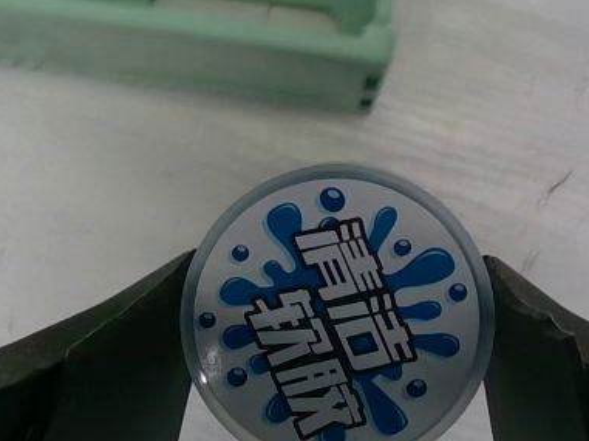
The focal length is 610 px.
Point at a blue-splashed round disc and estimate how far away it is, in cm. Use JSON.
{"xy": [347, 322], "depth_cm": 11.3}
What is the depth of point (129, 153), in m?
0.186
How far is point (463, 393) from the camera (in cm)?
11.5
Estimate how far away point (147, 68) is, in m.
0.159
